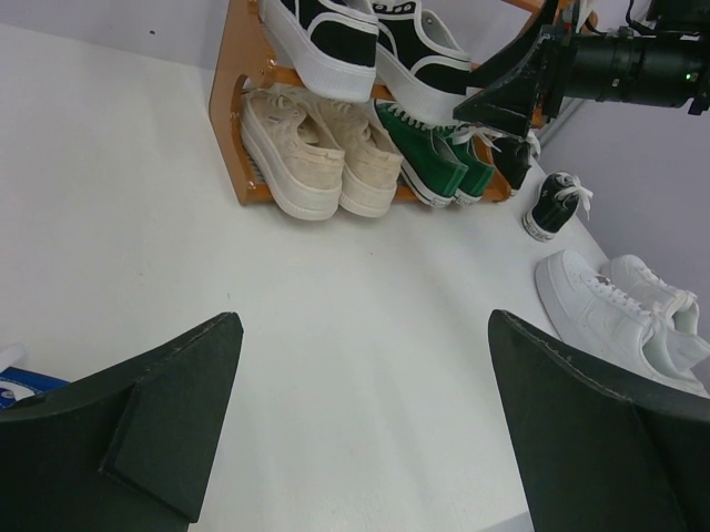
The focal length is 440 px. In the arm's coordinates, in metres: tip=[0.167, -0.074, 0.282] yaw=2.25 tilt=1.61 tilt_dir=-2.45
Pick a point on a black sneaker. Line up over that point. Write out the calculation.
Black sneaker: pixel (326, 36)
Where the gripper would land: (223, 509)
Offset right in the picture ≈ -0.021 m, ignoring height (the point only appears right of the landing spot because of the viewpoint)
Offset up in the picture ≈ 0.363 m
Picture right, in the arm's axes = (cos(yaw), sin(yaw)) = (cos(2.25), sin(2.25)) = (-0.628, 0.778)
Picture up, in the arm's axes = (-sin(yaw), cos(yaw)) = (-0.778, -0.628)
Move = offset right × picture right + offset up × picture up = -0.021 × (-0.628, 0.778) + 0.363 × (-0.778, -0.628) = (-0.269, -0.244) m
Target = tip + move = (0.167, -0.074) + (-0.269, -0.244) = (-0.102, -0.318) m
Distance to move = √((-0.269)² + (-0.244)²) = 0.363 m
Lined up already (within 0.02 m)? 0.363 ≥ 0.02, so no
